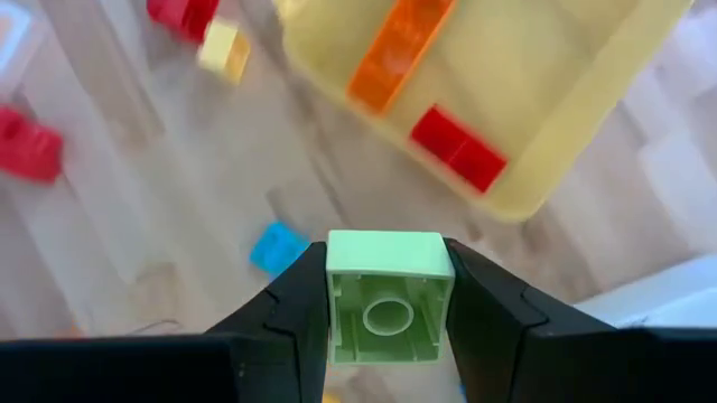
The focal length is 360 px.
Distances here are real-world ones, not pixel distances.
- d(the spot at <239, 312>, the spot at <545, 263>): 27.1 cm
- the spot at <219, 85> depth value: 28.7 cm
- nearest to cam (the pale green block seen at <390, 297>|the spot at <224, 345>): the spot at <224, 345>
